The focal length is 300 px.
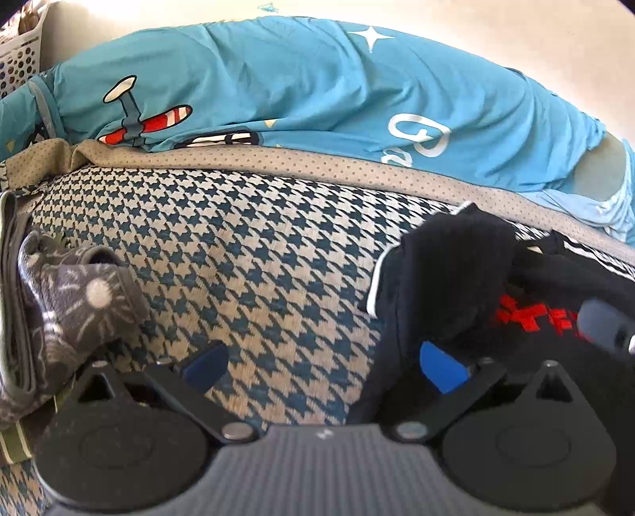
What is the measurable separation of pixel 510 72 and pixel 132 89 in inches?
19.25

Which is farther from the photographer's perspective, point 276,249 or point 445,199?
point 445,199

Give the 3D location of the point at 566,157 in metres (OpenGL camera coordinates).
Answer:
(0.317, 0.153, -0.267)

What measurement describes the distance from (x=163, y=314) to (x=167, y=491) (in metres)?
0.184

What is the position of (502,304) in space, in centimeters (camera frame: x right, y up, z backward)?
(14.5, -2.5, -20.9)

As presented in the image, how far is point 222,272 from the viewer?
0.223 meters

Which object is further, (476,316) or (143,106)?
(143,106)

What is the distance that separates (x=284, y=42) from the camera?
250 mm

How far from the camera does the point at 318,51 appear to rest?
25.5cm

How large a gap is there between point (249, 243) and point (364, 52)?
0.783 feet

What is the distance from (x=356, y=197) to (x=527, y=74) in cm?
33.9

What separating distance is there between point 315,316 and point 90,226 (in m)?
0.251

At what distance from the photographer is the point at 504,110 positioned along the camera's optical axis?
26.3 cm

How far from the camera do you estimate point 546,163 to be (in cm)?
28.5

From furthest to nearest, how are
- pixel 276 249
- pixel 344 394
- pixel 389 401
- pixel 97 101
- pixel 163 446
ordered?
pixel 97 101
pixel 276 249
pixel 344 394
pixel 389 401
pixel 163 446

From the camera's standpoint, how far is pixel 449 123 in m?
0.281

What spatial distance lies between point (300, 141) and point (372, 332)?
21.9cm

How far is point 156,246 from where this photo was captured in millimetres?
231

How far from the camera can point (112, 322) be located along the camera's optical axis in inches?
5.38

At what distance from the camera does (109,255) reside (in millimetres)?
169

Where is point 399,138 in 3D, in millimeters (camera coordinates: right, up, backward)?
(84, 152, -300)

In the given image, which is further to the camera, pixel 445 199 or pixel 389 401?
pixel 445 199

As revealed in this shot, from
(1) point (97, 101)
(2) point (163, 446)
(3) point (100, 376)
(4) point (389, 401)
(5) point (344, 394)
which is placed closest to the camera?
(2) point (163, 446)
